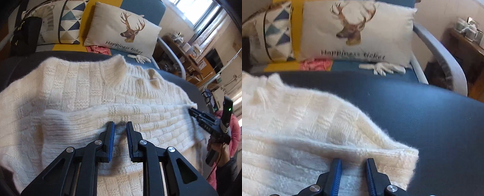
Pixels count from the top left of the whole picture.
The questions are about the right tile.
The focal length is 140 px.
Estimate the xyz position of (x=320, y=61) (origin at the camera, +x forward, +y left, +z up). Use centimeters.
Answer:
(57.7, 18.5, 16.8)

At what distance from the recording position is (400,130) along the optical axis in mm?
150

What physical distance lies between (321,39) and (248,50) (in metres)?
0.434

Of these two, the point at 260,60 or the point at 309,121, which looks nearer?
the point at 309,121

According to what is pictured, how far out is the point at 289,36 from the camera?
1.828 ft

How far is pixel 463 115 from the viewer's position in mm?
182

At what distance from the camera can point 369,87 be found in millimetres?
199

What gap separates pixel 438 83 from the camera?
922 mm

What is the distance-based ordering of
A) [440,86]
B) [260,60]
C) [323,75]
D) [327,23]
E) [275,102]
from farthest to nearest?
[440,86]
[260,60]
[327,23]
[323,75]
[275,102]

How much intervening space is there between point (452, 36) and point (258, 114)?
3.822 feet

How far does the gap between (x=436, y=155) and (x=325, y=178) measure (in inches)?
4.90

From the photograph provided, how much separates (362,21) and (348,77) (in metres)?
0.398

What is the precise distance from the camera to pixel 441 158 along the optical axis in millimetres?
129

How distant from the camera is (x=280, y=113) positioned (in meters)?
0.142

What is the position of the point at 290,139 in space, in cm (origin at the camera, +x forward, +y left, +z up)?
(11.4, 7.0, -3.7)

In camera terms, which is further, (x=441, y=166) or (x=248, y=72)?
(x=248, y=72)

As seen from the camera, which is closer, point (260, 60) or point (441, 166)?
point (441, 166)

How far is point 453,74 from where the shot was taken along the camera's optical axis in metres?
0.313

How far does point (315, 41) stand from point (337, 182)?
1.894 ft

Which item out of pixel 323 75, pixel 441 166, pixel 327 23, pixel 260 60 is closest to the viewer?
pixel 441 166

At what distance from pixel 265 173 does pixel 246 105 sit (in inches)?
4.70

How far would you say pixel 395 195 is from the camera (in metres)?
0.061

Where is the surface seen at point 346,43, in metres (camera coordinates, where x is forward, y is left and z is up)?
(0.535, 0.064, 0.229)
